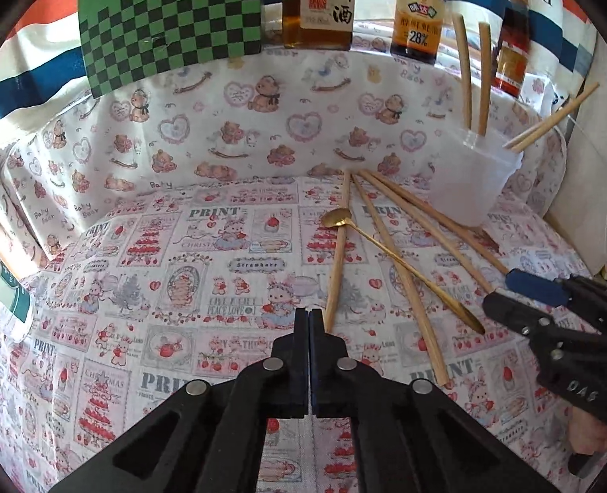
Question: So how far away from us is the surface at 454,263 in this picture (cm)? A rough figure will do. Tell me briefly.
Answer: The z-distance from the camera to the surface at 454,263 is 19 cm.

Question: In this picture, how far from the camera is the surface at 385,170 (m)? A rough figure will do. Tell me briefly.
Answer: The surface at 385,170 lies at roughly 0.28 m from the camera.

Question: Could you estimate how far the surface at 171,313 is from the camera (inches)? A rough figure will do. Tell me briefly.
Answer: From where the picture was taken, the surface at 171,313 is about 6 in away.

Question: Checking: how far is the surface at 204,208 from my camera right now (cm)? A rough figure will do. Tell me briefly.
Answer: The camera sees the surface at 204,208 at a depth of 24 cm.

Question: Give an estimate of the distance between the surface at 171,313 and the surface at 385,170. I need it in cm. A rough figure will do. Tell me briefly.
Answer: The distance of the surface at 171,313 from the surface at 385,170 is about 28 cm.

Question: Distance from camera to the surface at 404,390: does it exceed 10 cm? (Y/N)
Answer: N

